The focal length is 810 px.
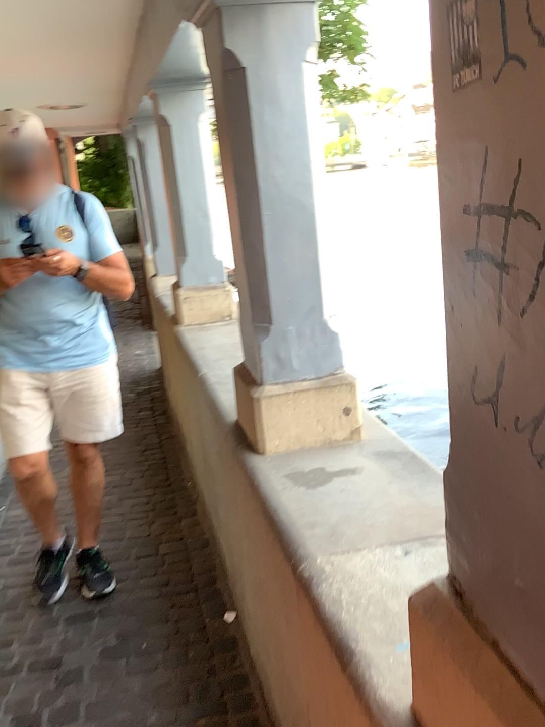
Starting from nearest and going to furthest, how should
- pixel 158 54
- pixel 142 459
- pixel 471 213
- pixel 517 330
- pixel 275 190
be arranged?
pixel 517 330
pixel 471 213
pixel 275 190
pixel 158 54
pixel 142 459

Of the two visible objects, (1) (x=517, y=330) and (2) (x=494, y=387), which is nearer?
(1) (x=517, y=330)

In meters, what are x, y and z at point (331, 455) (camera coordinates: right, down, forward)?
(0.15, 0.23, 2.04)

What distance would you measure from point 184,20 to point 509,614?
70.5 inches

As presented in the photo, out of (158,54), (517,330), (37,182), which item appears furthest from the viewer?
(158,54)

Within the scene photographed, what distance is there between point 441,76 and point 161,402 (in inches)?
142

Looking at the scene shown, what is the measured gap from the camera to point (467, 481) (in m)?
0.90

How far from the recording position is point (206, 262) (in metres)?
3.86

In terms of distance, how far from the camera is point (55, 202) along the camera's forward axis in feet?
8.71

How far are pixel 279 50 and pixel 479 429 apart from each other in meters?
1.35

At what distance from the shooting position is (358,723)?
116 centimetres

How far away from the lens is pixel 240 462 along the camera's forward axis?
6.87 ft

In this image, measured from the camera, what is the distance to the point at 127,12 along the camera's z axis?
131 inches

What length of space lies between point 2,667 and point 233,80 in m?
1.84

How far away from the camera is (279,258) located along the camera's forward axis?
79.3 inches

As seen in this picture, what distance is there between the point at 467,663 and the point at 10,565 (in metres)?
2.61

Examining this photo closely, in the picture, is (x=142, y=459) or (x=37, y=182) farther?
(x=142, y=459)

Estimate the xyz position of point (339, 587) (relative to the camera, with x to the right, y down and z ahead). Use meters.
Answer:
(0.12, 0.39, 1.40)

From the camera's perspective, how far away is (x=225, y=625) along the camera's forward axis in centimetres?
257

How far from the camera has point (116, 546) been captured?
323cm

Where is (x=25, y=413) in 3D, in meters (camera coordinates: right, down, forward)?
(-0.81, 0.17, 2.65)

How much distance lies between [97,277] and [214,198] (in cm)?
116
